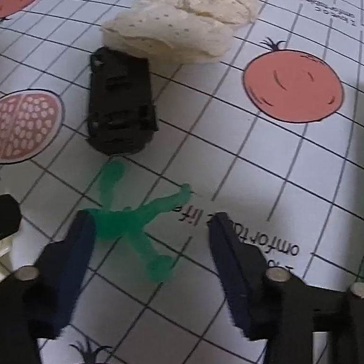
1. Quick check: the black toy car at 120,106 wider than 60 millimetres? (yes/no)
No
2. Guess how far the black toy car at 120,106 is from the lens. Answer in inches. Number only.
5.7
